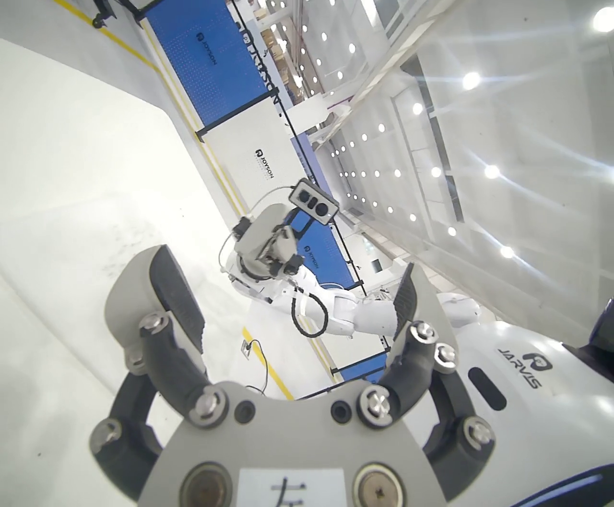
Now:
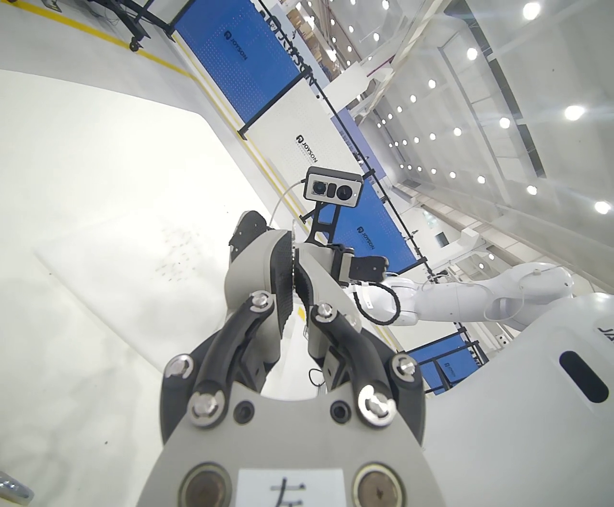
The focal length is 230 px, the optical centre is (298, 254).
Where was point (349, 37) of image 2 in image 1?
[316, 69]
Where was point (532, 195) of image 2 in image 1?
[452, 236]
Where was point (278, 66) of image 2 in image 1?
[247, 78]
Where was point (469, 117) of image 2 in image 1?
[408, 163]
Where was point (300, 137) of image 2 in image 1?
[259, 151]
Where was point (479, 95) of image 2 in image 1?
[419, 145]
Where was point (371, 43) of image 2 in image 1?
[334, 79]
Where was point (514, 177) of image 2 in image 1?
[439, 219]
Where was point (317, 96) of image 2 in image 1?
[280, 115]
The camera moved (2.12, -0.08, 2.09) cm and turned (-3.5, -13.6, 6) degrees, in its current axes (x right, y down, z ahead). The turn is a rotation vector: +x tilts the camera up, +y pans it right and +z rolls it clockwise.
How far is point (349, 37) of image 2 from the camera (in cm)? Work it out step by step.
In image 1: (316, 69)
Lens distortion: too large to triangulate
Estimated depth ≈ 519.4 cm
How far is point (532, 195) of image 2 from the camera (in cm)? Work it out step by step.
In image 1: (452, 236)
Lens distortion: too large to triangulate
Estimated depth ≈ 414.7 cm
